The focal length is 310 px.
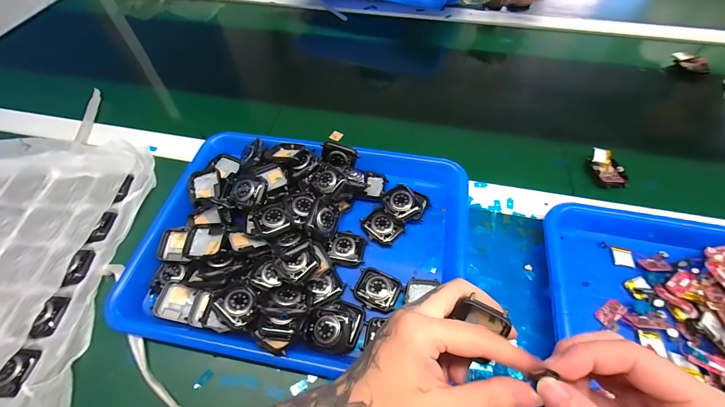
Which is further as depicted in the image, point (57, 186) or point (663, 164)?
point (663, 164)

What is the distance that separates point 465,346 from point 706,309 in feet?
0.883

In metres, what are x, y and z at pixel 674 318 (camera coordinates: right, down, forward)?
(0.291, 0.107, 0.291)

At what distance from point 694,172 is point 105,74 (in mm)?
1859

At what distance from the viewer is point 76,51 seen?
779 mm

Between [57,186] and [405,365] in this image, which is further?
[57,186]

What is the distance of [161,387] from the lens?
10.88 inches

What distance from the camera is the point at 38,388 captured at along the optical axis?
0.272 m

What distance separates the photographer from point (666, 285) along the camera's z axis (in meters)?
0.300

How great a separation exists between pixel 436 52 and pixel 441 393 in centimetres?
65.2

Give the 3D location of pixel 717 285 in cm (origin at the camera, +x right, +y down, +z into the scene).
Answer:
(32.9, 7.6, 29.0)

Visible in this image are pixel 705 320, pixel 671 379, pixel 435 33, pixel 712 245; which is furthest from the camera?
pixel 435 33

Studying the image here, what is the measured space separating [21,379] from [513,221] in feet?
1.645

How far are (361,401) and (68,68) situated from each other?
3.401 ft

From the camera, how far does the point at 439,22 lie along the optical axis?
0.616 m

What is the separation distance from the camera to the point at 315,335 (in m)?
0.285

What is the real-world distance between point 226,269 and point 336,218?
0.397 feet

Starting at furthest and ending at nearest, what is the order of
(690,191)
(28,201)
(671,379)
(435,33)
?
(690,191)
(435,33)
(28,201)
(671,379)

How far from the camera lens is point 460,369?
0.226m

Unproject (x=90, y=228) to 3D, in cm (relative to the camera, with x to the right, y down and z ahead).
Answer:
(-30.5, 2.8, 35.2)

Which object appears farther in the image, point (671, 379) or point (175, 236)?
point (175, 236)

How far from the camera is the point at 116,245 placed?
0.351 metres

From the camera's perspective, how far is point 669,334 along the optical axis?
283 mm
